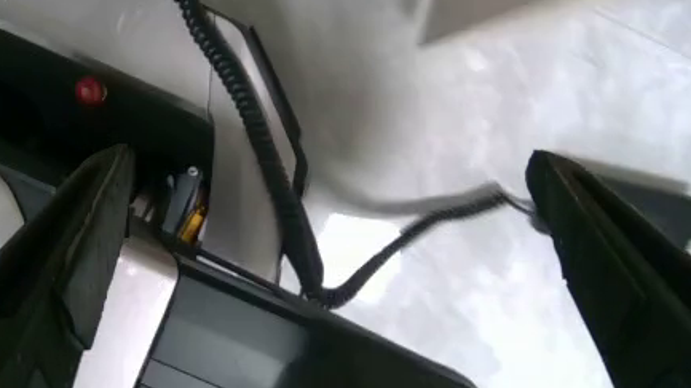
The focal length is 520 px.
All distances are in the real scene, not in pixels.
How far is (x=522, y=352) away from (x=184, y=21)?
0.688 m

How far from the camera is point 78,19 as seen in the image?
0.494 metres

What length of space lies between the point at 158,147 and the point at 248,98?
0.106 metres

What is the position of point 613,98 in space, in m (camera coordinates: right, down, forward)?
(0.375, -0.136, 0.770)

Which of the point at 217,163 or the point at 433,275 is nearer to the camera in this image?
the point at 217,163

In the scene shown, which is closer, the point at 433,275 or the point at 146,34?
the point at 146,34

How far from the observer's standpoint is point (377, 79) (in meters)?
0.776

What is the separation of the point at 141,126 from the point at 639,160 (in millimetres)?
689

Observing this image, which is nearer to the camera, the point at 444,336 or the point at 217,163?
the point at 217,163

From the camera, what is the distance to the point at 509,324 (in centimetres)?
83.2

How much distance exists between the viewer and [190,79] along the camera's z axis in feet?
1.690

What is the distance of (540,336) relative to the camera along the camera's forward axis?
83.6cm

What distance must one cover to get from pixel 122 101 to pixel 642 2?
0.694m

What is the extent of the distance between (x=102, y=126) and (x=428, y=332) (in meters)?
0.570

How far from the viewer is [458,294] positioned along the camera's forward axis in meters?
0.816

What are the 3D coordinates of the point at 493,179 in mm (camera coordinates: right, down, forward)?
(218, -22, 805)

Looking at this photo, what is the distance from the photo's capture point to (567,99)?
772mm

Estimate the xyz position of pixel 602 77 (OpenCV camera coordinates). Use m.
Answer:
(0.357, -0.164, 0.762)

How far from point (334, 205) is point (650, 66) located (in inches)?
19.05

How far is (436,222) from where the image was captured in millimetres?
792

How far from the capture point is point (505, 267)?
80.9 cm
